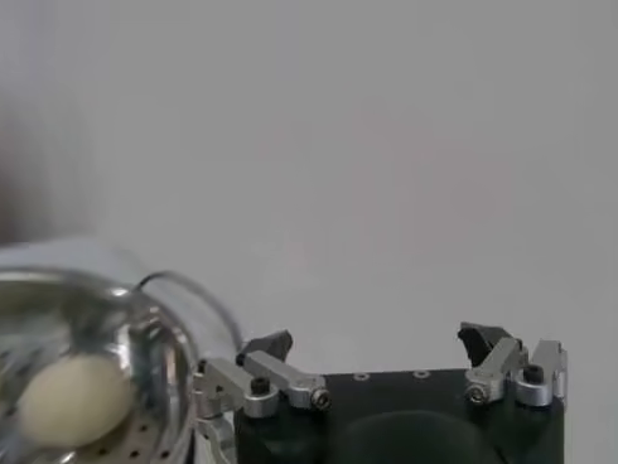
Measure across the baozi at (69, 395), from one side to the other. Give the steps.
Physical size ~ 7.0 cm
Edge pixels: (49, 365), (99, 439)
Apparent size = sqrt((99 - 49)**2 + (439 - 365)**2) = 89 px
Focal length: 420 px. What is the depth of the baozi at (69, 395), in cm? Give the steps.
Distance from the camera = focal length * physical size / apparent size = 420 * 7.0 / 89 = 33.0 cm
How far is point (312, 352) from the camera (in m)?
0.568
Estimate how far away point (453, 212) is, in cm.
40.8
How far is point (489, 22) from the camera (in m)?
0.355
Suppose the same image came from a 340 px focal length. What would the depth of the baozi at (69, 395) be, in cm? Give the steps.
Distance from the camera = focal length * physical size / apparent size = 340 * 7.0 / 89 = 26.7 cm
